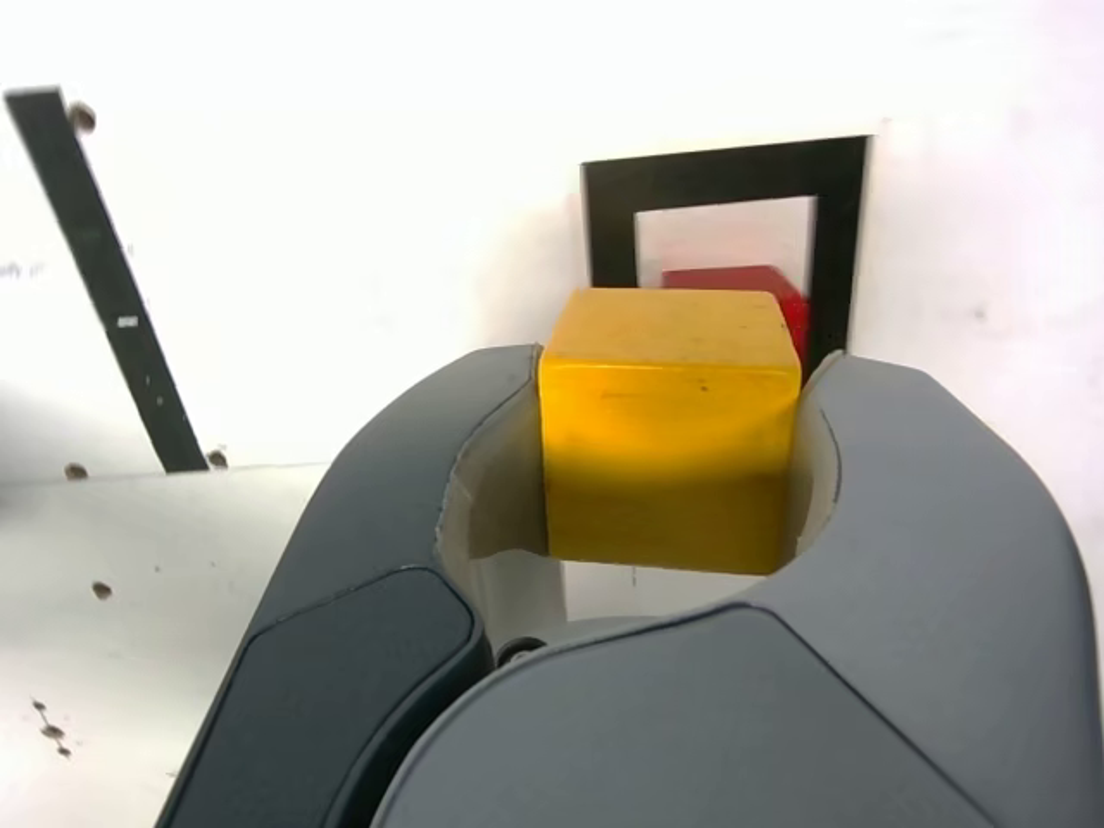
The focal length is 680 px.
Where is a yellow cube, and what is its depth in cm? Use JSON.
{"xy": [670, 426], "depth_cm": 10.4}
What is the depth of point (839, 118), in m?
0.222
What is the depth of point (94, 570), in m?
0.315
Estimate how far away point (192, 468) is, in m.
0.288
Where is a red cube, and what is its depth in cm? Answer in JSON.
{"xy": [727, 278], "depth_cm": 23.7}
